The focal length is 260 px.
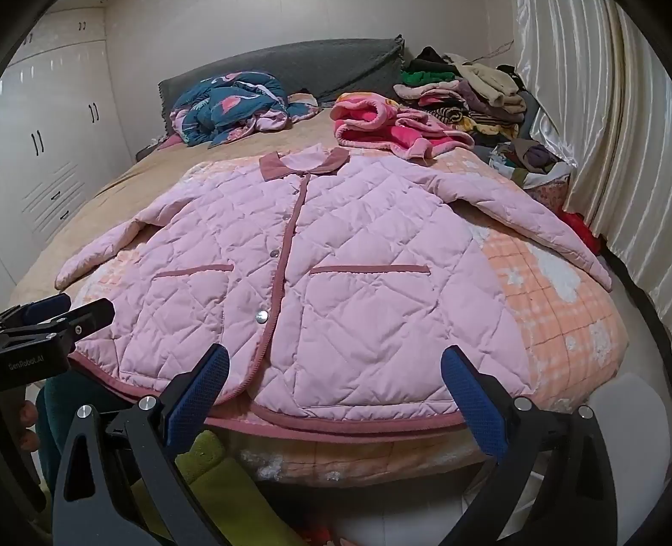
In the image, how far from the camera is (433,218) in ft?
1.16

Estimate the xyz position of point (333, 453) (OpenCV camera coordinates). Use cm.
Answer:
(-0.2, 17.6, 21.2)

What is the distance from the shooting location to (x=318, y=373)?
20.6 centimetres

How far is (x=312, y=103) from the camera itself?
1635 millimetres

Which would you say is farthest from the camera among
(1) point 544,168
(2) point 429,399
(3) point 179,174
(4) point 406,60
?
(4) point 406,60

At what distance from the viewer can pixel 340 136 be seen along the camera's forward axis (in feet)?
2.67

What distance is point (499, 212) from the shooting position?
36.3 centimetres

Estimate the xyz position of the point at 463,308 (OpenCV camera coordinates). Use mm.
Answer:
(127, 35, 237)

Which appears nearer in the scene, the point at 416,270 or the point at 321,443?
the point at 321,443

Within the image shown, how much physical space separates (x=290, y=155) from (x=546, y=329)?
670 mm

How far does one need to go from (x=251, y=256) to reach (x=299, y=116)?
1.30 meters

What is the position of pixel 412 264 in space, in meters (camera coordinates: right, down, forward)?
(0.087, -0.010, 0.290)

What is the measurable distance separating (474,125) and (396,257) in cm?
164.3

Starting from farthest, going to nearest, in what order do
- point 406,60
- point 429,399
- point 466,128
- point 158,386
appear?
point 406,60
point 466,128
point 158,386
point 429,399

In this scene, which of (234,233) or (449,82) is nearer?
(234,233)

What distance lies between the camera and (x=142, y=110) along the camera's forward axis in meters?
1.75

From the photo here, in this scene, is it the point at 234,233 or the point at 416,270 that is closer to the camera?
the point at 416,270

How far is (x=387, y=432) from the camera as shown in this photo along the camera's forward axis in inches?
7.34

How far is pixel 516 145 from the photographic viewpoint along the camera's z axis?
1204mm

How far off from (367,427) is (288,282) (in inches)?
6.85

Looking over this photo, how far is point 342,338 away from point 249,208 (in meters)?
0.31

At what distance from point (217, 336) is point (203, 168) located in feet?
2.51

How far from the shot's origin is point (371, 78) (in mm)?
1643
